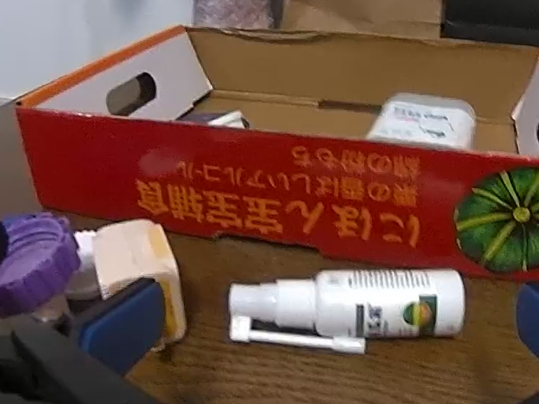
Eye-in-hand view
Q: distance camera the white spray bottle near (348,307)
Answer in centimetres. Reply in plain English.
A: Its depth is about 21.7 cm.
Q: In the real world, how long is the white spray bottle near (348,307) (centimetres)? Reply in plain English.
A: Approximately 10.1 cm.
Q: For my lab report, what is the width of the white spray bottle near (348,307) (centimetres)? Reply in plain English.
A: I'd put it at 3.5 cm.
